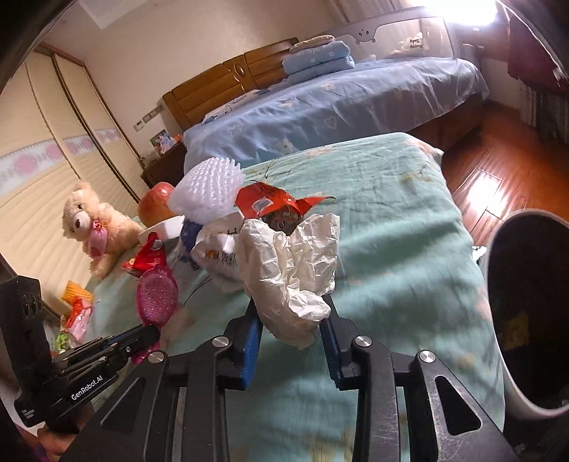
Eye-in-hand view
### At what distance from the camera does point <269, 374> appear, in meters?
about 0.126 m

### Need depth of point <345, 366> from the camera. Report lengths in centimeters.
about 7.0 cm

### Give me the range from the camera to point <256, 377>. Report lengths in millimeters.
about 127 mm

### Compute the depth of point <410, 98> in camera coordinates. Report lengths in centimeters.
about 55.4 cm

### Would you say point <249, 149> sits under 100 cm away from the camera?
yes

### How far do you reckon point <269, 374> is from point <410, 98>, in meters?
about 0.857 m

